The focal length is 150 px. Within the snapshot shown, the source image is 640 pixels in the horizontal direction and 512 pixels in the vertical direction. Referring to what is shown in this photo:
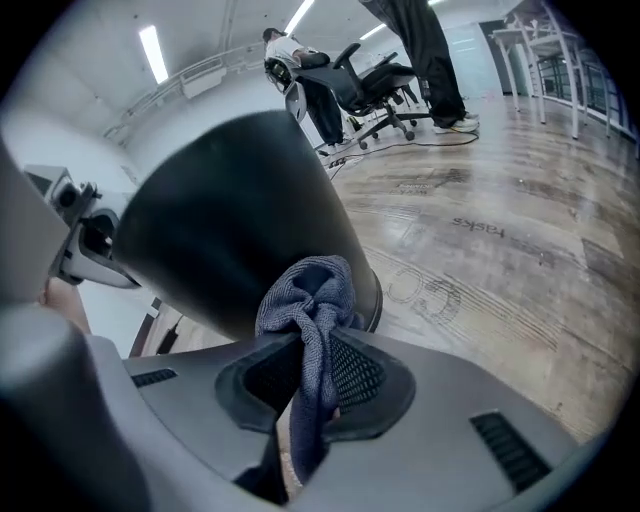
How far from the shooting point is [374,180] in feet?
1.74

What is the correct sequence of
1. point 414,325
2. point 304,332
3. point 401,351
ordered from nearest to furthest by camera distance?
point 401,351, point 304,332, point 414,325

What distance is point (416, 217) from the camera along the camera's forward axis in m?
0.29

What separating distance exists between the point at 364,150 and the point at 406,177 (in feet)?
2.56

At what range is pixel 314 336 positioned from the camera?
92mm

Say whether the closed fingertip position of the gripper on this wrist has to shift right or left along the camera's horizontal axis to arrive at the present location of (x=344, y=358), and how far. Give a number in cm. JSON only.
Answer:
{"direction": "right", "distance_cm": 2.3}

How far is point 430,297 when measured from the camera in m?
0.18

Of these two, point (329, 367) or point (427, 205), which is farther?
point (427, 205)

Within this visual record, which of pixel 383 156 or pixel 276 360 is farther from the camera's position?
pixel 383 156

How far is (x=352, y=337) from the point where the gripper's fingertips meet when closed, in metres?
0.04

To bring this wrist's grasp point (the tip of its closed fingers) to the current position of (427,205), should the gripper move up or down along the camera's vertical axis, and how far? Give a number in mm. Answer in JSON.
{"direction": "up", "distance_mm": 169}

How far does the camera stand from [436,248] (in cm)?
22.2

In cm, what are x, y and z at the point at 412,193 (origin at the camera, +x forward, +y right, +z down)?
(35.8, 25.7, -16.8)

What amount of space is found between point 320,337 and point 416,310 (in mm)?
159

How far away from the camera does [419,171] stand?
16.53 inches

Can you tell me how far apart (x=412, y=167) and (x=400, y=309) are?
1.771 ft

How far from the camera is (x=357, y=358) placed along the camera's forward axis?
0.07 metres

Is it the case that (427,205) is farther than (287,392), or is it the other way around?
(427,205)

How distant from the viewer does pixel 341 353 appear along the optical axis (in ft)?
0.27

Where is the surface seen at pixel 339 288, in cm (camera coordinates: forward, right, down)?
(11.2, 1.6, 2.5)

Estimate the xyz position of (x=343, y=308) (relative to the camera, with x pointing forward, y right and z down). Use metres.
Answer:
(0.110, 0.019, 0.040)

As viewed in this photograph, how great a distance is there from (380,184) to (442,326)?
18.79 inches

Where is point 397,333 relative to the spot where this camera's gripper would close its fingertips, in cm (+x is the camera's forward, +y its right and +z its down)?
(6.6, 11.1, 5.0)

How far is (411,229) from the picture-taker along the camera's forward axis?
0.28m

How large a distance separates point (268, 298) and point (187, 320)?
700 millimetres

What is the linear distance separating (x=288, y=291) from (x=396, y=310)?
0.17 metres

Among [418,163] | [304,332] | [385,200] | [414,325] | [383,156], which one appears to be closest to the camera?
[304,332]
